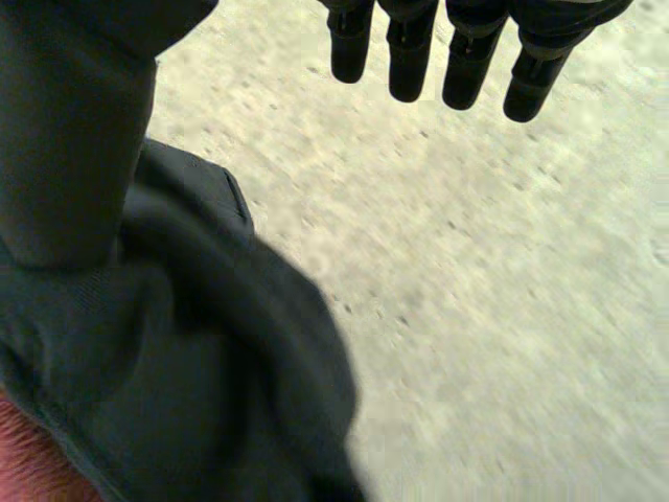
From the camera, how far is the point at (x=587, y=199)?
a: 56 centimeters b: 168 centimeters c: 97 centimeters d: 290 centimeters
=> a
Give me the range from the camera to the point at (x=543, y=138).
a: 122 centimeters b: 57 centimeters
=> b
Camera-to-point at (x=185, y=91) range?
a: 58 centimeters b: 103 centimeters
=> a
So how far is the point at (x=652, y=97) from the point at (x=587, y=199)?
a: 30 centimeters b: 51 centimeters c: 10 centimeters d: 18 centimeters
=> d
